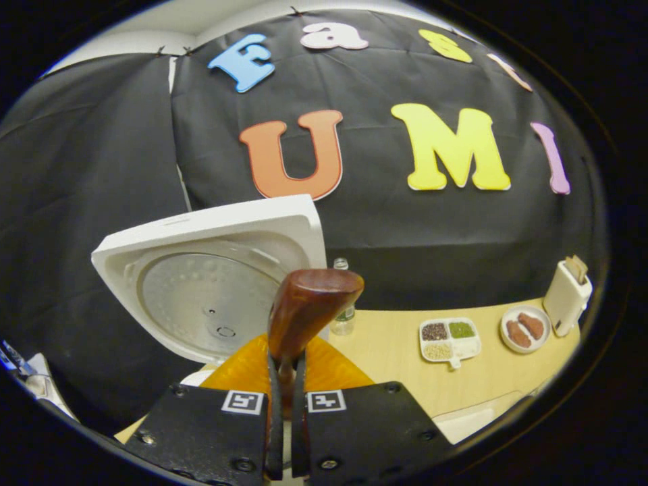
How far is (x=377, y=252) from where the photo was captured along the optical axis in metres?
0.623

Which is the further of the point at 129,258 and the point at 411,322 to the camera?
the point at 411,322

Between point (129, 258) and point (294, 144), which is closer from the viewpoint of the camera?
point (129, 258)

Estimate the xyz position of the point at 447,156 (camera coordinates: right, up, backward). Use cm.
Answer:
(37.7, 28.0, -51.8)

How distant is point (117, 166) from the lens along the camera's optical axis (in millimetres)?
497

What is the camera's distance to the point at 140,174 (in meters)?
0.549

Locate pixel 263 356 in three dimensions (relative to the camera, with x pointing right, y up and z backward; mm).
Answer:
(-30, -70, -100)

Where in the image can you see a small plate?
(524, 329)

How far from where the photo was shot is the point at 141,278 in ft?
0.527

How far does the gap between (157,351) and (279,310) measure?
44.09 inches

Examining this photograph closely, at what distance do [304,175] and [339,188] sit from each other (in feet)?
0.367

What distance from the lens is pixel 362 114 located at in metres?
0.533

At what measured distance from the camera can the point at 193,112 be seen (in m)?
0.526

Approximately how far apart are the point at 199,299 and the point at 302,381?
155 mm

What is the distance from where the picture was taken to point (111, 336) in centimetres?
49.7

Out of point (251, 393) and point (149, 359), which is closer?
point (251, 393)

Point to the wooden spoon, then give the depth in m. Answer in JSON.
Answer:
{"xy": [308, 307], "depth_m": 0.076}

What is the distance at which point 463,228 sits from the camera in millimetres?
550

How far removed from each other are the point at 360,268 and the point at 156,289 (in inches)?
21.71
